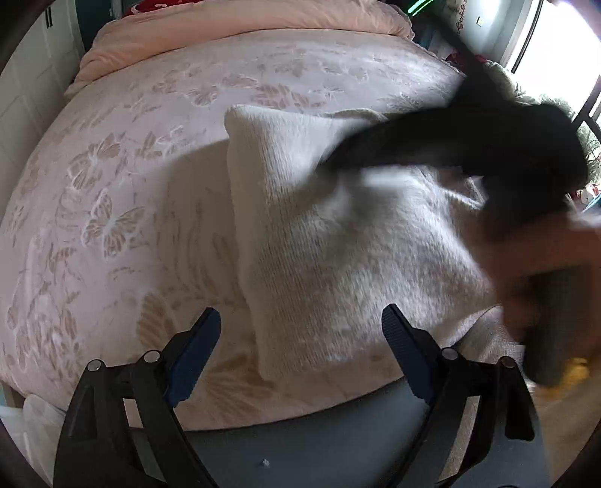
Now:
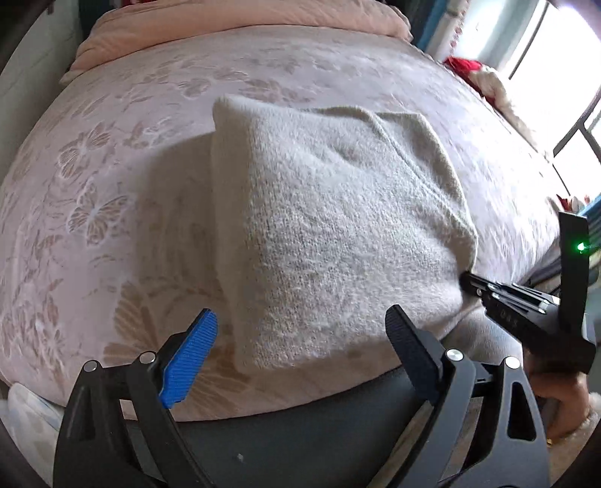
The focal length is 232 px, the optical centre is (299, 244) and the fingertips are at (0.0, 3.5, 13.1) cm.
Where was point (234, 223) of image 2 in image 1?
[252, 232]
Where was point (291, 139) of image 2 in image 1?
[303, 145]
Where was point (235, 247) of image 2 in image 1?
[254, 255]
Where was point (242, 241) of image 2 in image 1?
[260, 249]
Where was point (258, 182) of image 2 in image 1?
[274, 191]
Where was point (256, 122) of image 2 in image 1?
[267, 131]
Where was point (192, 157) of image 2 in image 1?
[208, 166]
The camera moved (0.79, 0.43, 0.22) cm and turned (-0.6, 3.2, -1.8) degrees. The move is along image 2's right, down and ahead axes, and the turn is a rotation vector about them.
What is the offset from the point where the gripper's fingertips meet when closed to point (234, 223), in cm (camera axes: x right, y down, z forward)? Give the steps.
Same point in image 1: (252, 232)
Lens distortion: too large to triangulate
Depth by eye ~ 14.6 cm
Right of the camera = (x - centre x) * depth / focal length = (234 - 299) * 14.6 / 232 = -4.1 cm
Down from the camera = (y - centre y) * depth / focal length = (223 - 244) * 14.6 / 232 = -1.3 cm
From the fingertips = (right, down, depth) - fingertips = (-4.1, -1.3, 14.6) - (0.0, 3.5, 13.1) = (-4.1, -4.8, 1.5) cm
Is that point where the fingertips would close? no
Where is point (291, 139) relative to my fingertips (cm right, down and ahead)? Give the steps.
Same point in image 1: (303, 145)
Lens distortion: small
With the camera's turn undone = (303, 145) rotated by (0.6, -3.2, 1.8) degrees = (293, 142)
Shift in y = 142 - 139 = 3 px, too small to triangulate
Depth by eye ~ 17.2 cm
Right of the camera ~ -0.6 cm
Down from the camera ~ -8.4 cm
From the fingertips = (right, down, depth) - fingertips = (-0.6, -8.4, 17.2) - (0.0, 3.5, 13.1) = (-0.6, -11.9, 4.1) cm
Is that point where the fingertips would close? no
